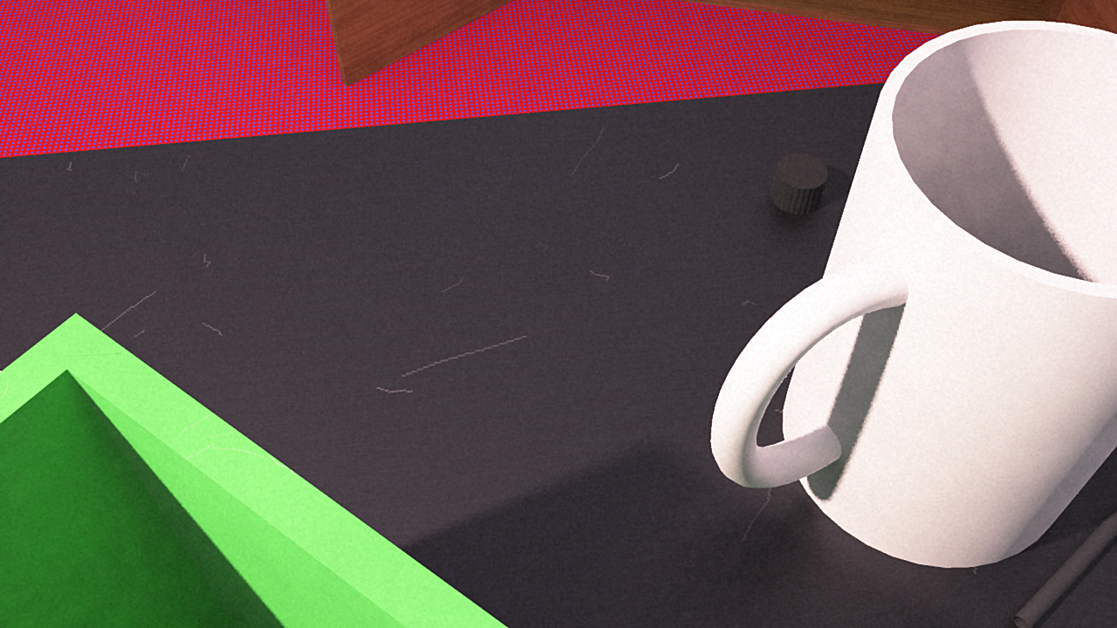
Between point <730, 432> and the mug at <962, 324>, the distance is 0.05 m.
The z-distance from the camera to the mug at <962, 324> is 0.20 m.
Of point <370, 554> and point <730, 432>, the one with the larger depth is point <730, 432>.
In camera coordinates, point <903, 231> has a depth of 0.20 m.
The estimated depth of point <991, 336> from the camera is 0.20 m.
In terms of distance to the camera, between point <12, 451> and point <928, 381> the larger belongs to point <928, 381>.
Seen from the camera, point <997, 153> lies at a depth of 0.25 m.
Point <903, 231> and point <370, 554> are 0.12 m apart.
